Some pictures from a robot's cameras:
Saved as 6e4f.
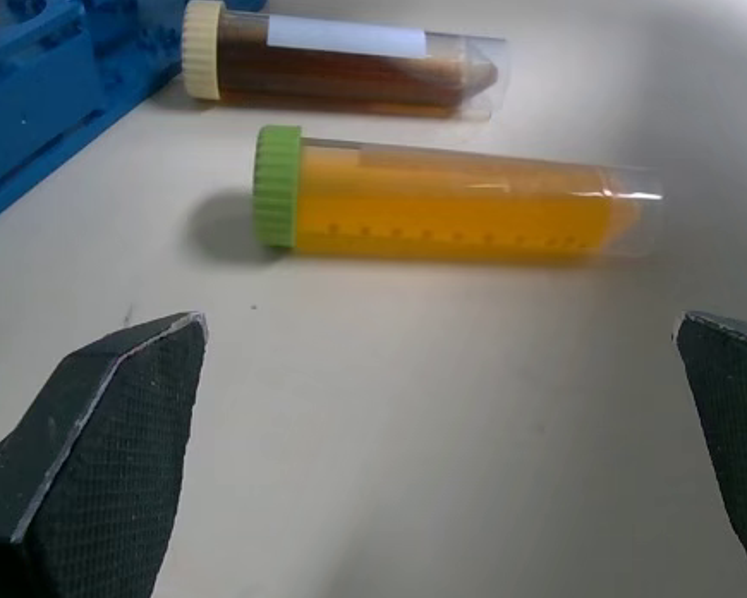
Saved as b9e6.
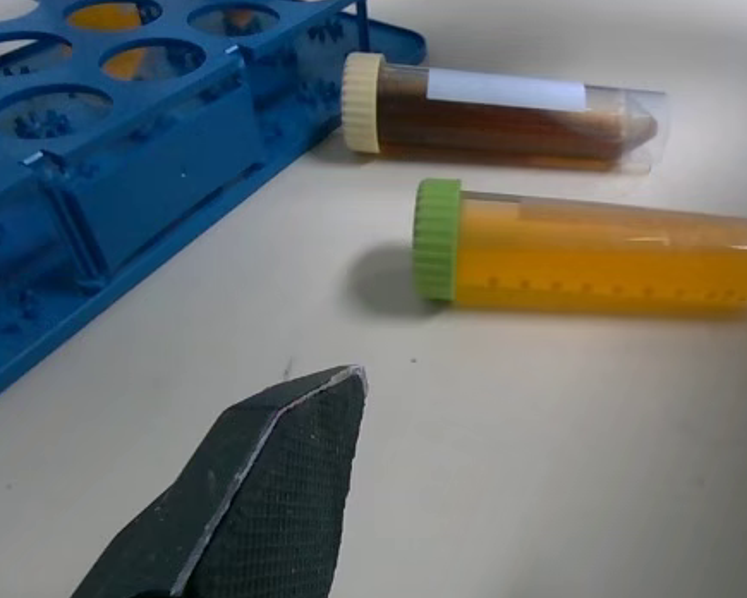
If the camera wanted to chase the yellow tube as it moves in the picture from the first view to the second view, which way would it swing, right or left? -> Right.
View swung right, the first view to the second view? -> No.
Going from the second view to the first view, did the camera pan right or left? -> Right.
